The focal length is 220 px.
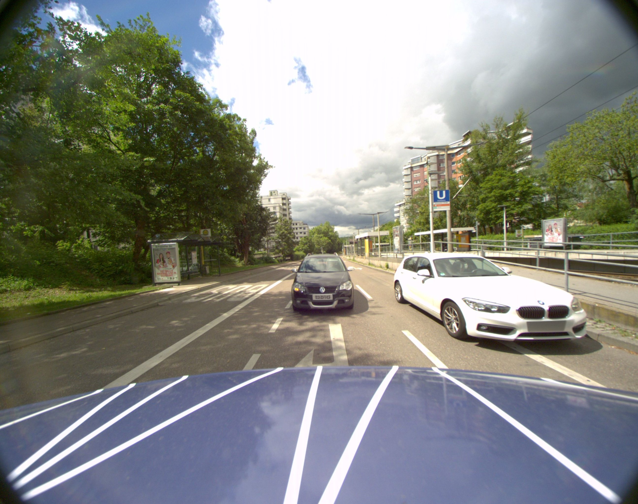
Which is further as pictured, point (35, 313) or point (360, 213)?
point (360, 213)

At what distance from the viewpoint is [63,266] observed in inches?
491

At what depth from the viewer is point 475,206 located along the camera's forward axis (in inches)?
1918

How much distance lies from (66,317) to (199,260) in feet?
39.9

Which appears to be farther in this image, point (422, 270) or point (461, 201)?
point (461, 201)

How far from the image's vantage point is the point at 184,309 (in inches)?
282

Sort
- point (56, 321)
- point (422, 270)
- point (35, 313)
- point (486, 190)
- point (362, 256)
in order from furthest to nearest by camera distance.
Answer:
point (486, 190), point (362, 256), point (35, 313), point (56, 321), point (422, 270)

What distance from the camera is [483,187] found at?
48440 mm

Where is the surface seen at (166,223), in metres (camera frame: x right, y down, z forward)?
(-12.35, -2.53, 18.03)

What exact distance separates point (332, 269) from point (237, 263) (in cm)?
2530

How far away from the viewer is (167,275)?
1143 cm

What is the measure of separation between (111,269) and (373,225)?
140 ft

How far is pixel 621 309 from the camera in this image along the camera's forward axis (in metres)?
4.10

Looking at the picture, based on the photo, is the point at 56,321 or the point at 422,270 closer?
the point at 422,270

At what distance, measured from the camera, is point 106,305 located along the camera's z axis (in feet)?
25.3

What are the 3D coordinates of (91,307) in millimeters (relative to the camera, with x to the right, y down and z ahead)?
(-7414, 1708, 7249)

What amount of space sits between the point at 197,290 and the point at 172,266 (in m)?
2.59

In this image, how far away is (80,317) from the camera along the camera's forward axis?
630 cm

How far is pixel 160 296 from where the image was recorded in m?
9.13

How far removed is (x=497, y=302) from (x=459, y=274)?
84.1 inches

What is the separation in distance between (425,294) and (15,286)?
15750 mm

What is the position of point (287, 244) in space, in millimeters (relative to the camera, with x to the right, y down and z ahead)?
(-6728, -1950, 46428)

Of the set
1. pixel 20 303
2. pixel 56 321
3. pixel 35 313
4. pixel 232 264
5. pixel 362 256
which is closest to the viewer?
pixel 56 321
